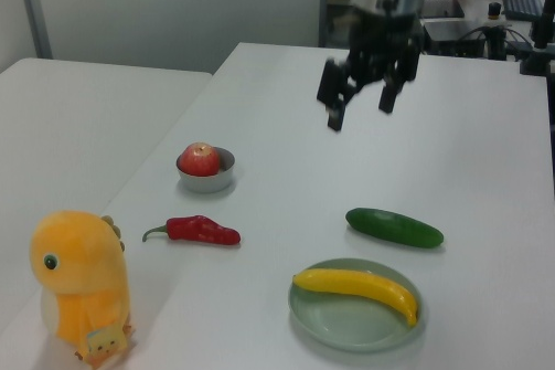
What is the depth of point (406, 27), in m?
0.813
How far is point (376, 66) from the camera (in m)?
0.854
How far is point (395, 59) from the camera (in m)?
0.878
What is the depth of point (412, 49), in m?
0.883
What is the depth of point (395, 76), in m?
0.890
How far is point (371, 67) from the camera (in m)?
0.854
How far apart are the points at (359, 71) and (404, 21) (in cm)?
8.1
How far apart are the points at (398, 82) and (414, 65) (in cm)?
2.9
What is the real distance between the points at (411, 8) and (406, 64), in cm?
12.8
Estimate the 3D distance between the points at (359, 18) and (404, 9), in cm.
5.7
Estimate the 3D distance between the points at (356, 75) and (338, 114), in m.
0.057
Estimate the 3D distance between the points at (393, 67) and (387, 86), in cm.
5.7
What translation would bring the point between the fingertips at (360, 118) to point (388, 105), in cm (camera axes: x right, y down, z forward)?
4.1, -1.9, 0.4
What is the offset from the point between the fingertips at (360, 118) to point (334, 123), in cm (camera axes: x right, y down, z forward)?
-4.2, 1.1, -3.5
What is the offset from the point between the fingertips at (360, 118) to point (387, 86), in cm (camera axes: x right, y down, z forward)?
3.7, -4.3, -0.5
